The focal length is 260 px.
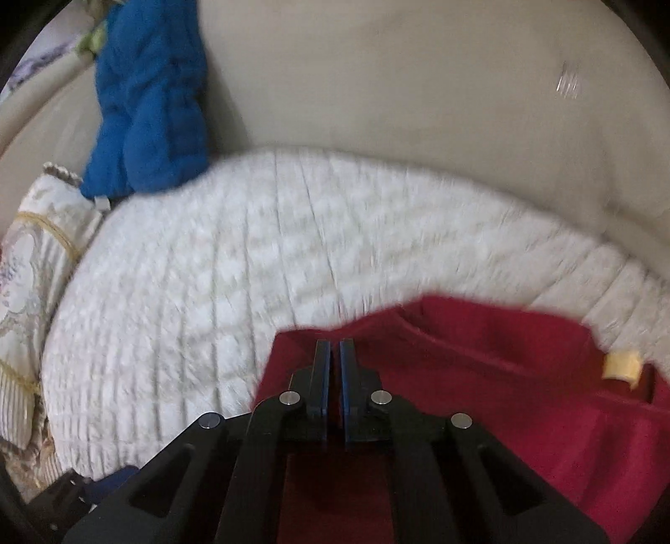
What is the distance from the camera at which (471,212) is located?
0.184 meters

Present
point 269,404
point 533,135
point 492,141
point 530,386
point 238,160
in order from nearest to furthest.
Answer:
point 269,404 < point 530,386 < point 533,135 < point 492,141 < point 238,160

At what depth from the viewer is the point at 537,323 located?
0.360ft

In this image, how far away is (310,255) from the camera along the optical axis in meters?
0.190

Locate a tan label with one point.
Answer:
(621, 365)

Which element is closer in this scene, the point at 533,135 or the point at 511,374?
the point at 511,374

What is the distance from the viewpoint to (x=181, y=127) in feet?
0.877

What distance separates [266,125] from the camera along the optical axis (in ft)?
1.021

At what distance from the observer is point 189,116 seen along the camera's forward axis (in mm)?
267

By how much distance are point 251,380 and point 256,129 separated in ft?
1.147

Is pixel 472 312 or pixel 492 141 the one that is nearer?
pixel 472 312

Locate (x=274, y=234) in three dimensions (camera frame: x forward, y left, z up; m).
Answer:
(0.212, 0.052, 0.039)

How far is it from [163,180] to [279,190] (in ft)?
0.692

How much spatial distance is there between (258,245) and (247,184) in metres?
0.114

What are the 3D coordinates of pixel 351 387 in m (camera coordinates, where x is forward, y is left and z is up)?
(0.082, -0.005, -0.036)

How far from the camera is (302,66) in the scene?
209mm

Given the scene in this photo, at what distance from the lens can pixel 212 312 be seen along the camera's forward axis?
0.180 meters

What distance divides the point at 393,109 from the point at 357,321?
200 millimetres
